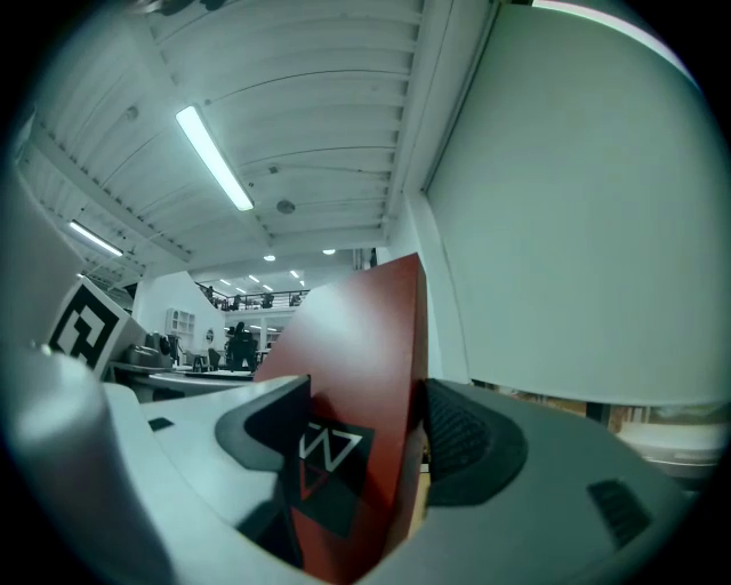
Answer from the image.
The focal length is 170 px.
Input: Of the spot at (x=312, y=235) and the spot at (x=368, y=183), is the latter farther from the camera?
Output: no
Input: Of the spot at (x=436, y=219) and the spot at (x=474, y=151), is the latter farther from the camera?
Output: no
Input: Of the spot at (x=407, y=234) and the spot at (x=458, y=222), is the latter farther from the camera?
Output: no
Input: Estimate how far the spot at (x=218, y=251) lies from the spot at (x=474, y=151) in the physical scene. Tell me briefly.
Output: Around 3.81 meters.
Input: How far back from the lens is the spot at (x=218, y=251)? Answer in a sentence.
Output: The camera is 2.51 meters from the spot at (x=218, y=251).
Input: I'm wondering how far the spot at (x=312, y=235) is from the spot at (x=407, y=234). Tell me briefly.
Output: About 1.60 meters apart.
